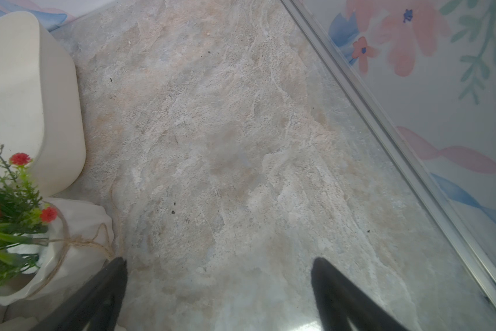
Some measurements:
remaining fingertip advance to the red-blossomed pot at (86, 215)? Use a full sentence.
In the pointing direction, the distance still to close between the jaws and the red-blossomed pot is 11.8cm.
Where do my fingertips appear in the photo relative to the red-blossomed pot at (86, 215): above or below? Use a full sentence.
The fingertips appear below the red-blossomed pot at (86, 215) in the photo.
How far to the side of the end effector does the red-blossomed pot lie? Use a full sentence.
The left/right gap between the gripper fingers and the red-blossomed pot measures 16.6cm to the left.
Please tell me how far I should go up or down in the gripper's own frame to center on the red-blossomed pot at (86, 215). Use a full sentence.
For the arm to point straight at the red-blossomed pot at (86, 215), its up/down shift in the end effector's frame is 7.6cm down.
